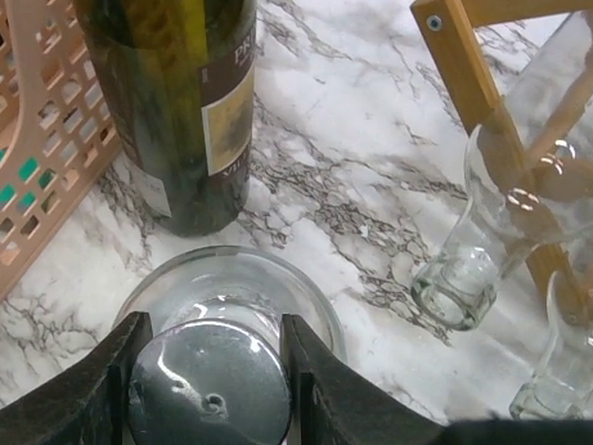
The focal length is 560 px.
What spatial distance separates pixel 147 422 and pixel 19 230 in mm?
260

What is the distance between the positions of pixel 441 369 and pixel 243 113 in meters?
0.200

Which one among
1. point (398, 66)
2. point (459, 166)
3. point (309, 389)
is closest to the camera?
point (309, 389)

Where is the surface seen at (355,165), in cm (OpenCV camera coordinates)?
(4.1, -4.0, 40.9)

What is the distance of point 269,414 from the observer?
11.0 centimetres

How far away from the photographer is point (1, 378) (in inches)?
12.60

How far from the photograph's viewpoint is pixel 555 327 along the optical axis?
11.88 inches

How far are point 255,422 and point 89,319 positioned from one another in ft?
0.864

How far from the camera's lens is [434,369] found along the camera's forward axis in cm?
35.1

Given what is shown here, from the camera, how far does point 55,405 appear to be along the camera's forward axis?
0.081 metres

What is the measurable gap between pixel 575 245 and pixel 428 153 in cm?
13.2

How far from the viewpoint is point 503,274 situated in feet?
0.746

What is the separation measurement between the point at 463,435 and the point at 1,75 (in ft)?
1.324

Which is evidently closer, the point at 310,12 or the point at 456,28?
the point at 456,28

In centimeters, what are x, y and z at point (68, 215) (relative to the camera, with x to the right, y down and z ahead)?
(-15.5, -0.5, 36.8)

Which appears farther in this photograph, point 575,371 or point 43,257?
point 43,257

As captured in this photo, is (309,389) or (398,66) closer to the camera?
(309,389)

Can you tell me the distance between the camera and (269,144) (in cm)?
41.0

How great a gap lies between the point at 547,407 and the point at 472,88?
0.155 m

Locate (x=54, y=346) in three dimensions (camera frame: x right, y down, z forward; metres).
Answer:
(-0.151, 0.077, 0.332)

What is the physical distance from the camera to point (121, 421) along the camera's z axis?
102 millimetres

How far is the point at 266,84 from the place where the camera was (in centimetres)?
43.3

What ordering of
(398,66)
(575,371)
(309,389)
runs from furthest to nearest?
(398,66), (575,371), (309,389)
